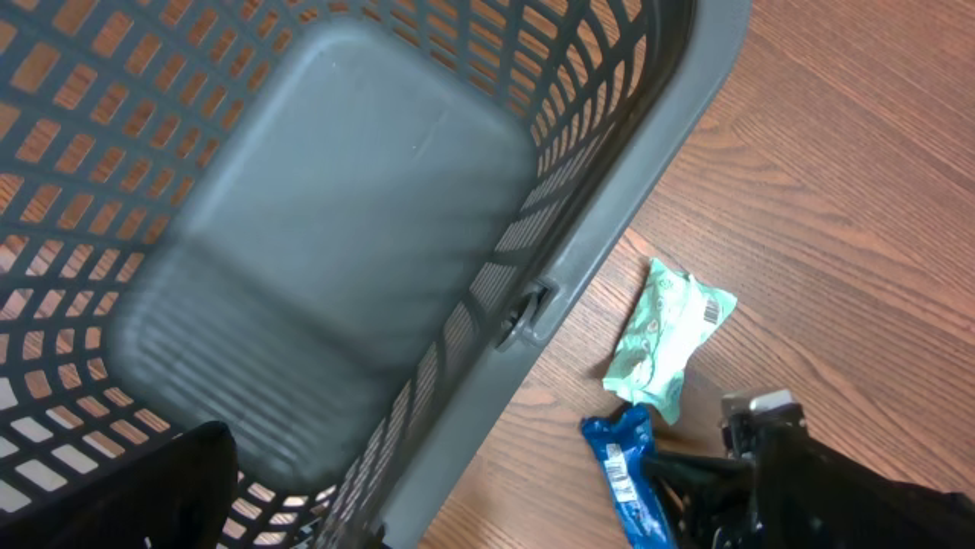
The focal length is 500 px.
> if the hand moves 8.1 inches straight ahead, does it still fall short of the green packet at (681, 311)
Yes.
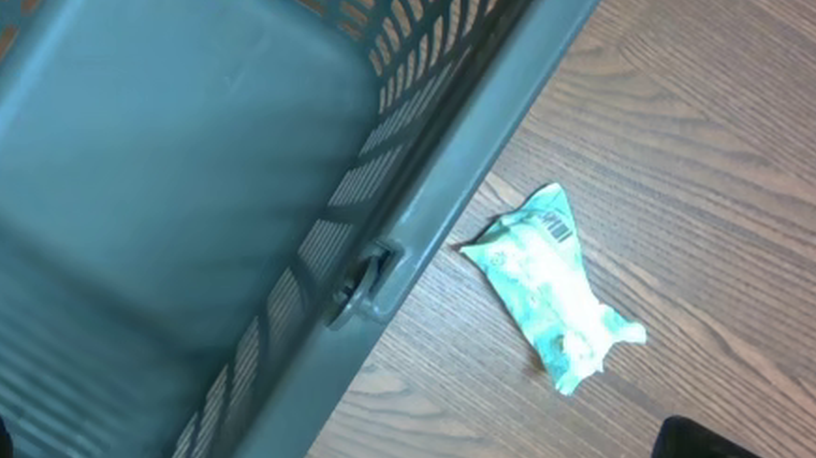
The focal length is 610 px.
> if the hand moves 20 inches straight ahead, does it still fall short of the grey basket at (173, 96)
No.
